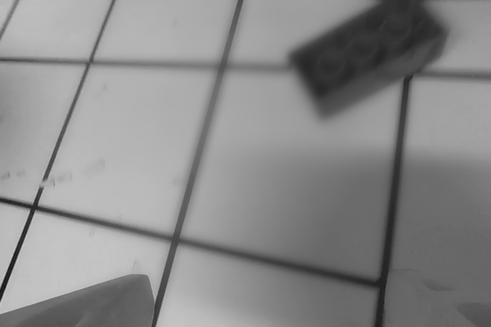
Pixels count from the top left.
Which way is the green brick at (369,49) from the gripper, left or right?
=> right
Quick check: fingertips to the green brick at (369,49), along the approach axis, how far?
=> ~9.4 centimeters
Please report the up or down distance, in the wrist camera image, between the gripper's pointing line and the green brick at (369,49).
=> up: 4.8 centimeters
